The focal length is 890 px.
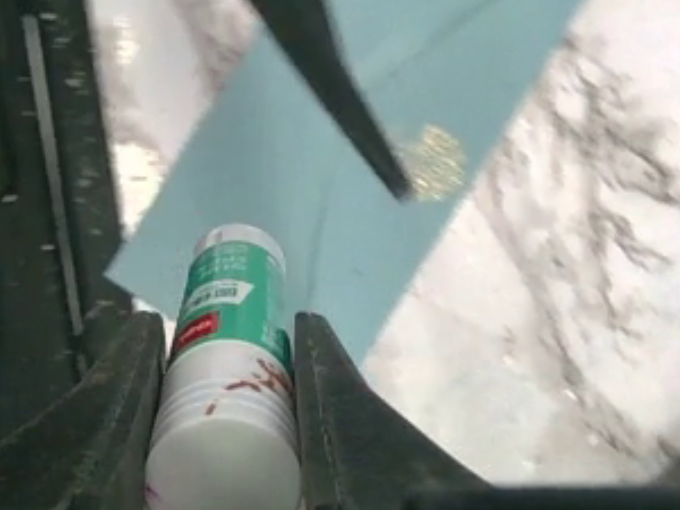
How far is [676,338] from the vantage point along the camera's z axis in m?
0.363

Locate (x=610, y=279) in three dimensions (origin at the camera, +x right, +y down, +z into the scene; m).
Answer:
(0.108, 0.010, 0.365)

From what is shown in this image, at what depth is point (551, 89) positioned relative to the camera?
36.9 centimetres

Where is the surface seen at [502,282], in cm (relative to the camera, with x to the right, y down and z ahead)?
(6.5, 1.1, 36.7)

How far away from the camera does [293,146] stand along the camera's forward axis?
37.1 cm

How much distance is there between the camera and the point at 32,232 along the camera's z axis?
377 mm

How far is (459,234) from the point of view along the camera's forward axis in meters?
0.368

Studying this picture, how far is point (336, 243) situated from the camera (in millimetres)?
368

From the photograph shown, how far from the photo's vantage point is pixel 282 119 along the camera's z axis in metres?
0.372

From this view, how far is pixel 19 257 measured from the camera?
0.376 metres

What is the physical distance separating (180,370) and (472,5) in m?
0.286

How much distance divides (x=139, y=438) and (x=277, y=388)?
0.021 meters

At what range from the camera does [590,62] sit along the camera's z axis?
14.53 inches

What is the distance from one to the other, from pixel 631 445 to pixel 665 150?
4.66 inches

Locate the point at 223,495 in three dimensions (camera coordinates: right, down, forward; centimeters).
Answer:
(-1.4, 2.9, 10.8)

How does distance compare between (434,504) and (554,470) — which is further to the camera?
(554,470)

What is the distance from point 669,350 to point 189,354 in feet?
0.928

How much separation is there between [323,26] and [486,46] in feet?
0.799

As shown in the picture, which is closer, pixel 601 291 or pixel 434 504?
pixel 434 504

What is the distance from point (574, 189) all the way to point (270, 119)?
0.128 meters
